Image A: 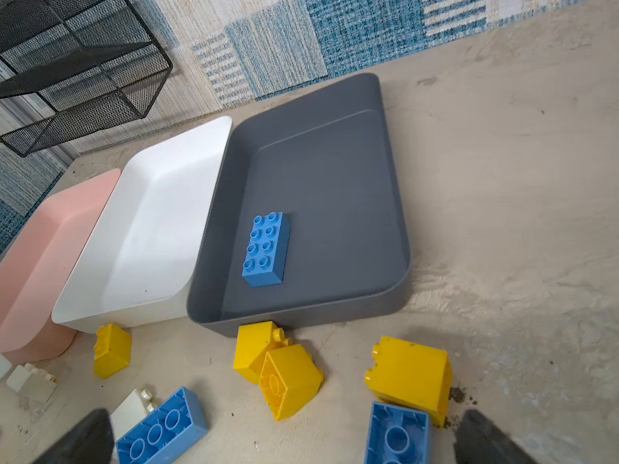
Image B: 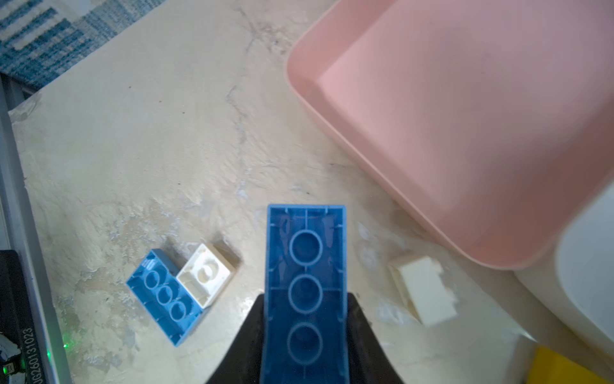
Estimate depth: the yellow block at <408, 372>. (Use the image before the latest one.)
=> Estimated at 20.7 cm.
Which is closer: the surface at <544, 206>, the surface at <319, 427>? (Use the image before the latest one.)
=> The surface at <319, 427> is closer.
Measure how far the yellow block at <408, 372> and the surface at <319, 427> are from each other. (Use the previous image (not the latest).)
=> Looks like 7.4 cm.
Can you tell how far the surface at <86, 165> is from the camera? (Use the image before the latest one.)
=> 69.7 cm.
